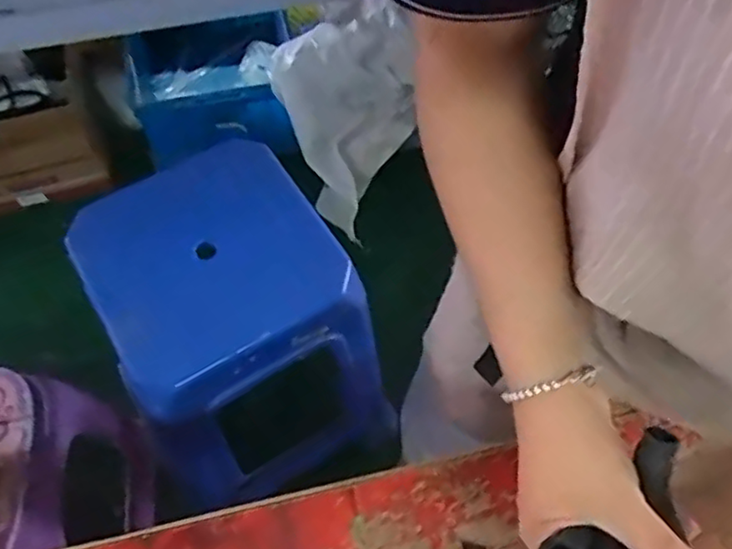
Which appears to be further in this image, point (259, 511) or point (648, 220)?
point (259, 511)

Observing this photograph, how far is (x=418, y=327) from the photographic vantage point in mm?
1126

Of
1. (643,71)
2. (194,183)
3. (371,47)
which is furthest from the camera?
(371,47)

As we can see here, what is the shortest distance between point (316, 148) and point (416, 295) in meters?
0.499

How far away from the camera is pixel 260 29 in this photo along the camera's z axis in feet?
6.032

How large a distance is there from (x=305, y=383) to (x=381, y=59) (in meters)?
0.785

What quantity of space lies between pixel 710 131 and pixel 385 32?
1.303 metres

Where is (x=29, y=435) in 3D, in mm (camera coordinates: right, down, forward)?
(-415, 198, 797)

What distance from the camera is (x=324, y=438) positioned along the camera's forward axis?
3.456 feet

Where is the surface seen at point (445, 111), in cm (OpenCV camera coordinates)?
(4.2, -8.6, 35.1)

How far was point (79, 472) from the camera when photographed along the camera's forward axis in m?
1.136

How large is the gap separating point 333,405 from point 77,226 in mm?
470

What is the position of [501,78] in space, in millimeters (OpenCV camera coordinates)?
(71, -104, 353)

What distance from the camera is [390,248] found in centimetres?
120.3

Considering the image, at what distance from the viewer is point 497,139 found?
35.4 centimetres

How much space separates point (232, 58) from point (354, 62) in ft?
1.766

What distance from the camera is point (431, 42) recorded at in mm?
356

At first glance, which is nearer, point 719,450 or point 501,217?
point 501,217

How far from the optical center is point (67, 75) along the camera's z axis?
1481mm

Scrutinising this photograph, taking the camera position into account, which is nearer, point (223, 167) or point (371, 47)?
point (223, 167)

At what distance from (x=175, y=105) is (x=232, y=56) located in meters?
0.448

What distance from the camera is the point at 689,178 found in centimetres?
23.7

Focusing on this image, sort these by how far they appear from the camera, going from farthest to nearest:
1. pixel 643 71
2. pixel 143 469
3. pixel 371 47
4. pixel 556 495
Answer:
pixel 371 47 > pixel 143 469 > pixel 556 495 > pixel 643 71
